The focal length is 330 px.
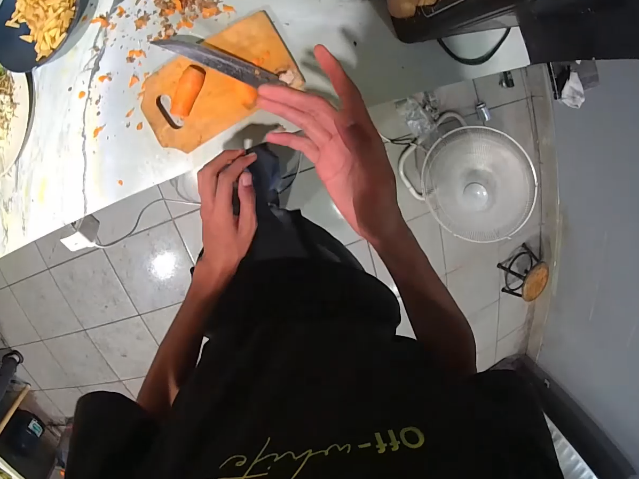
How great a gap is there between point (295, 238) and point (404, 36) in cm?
40.1

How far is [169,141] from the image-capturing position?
428 mm

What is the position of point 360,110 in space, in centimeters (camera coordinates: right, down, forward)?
(3.4, -10.0, 24.2)

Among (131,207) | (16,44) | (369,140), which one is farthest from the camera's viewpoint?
(131,207)

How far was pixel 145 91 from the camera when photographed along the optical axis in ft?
1.301

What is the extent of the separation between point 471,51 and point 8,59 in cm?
84.5

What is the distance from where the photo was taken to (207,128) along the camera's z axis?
43.5 centimetres

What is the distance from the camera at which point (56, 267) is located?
1.327m

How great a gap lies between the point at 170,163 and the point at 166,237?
108.8cm

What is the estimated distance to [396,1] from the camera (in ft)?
1.191

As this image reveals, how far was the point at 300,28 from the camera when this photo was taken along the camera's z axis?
419mm

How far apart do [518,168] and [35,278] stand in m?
2.404

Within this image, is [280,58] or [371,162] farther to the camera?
[280,58]

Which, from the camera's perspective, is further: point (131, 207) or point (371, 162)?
point (131, 207)

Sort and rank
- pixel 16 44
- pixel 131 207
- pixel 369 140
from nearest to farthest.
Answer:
pixel 369 140
pixel 16 44
pixel 131 207

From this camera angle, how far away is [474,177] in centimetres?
121.4

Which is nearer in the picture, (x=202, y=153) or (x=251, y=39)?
(x=251, y=39)

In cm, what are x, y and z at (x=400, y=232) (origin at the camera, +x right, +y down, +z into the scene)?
(7.1, -0.5, 28.0)

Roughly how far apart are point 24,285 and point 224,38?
1.874m

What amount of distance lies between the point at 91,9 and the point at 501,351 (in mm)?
2889

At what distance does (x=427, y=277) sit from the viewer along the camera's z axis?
0.315 m

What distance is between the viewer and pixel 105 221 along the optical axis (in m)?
1.229

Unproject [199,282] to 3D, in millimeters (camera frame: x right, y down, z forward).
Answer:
(-152, 58, 399)
